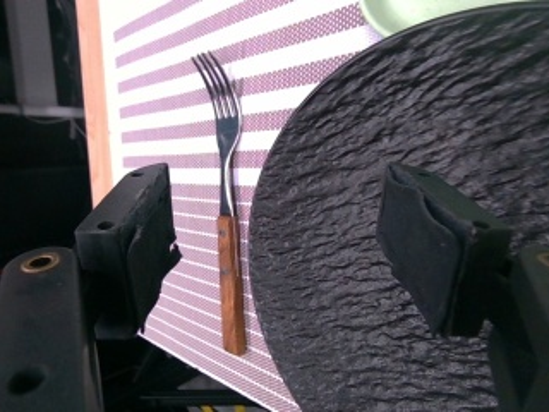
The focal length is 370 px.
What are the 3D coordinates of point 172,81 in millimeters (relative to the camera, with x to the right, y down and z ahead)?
(-79, -96, 281)

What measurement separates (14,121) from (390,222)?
5.234 feet

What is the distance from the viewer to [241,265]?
256 millimetres

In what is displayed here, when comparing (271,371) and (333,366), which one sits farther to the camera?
(271,371)

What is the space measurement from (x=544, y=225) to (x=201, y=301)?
0.230m

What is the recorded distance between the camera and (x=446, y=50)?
0.459ft

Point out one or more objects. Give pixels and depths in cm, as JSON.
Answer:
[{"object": "fork", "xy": [229, 213], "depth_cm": 25.3}]

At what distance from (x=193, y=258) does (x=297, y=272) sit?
0.118m

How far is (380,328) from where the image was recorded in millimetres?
180

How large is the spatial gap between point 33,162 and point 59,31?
541mm

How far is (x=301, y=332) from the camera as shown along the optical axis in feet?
0.675

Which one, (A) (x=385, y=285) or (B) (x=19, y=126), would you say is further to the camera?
(B) (x=19, y=126)

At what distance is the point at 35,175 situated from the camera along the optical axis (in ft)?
4.480

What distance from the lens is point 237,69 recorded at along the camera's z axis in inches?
9.28

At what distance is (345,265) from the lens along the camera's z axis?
188 mm

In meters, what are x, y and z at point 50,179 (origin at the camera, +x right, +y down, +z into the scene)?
(-0.882, -0.105, 1.410)

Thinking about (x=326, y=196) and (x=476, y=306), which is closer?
(x=476, y=306)

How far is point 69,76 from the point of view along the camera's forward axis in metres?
1.492
